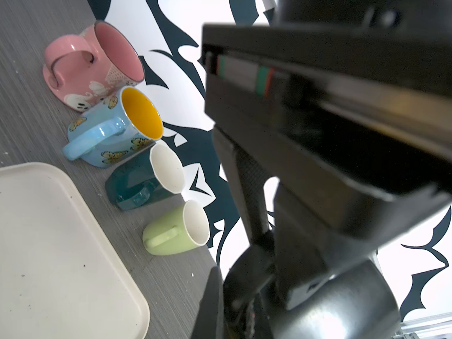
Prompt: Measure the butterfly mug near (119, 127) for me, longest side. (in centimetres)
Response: 14.5 centimetres

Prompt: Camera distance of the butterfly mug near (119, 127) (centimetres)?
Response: 27.1 centimetres

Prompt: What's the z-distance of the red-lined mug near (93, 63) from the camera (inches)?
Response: 11.0 inches

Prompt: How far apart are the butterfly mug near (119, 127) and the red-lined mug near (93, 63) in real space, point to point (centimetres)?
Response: 9.6 centimetres

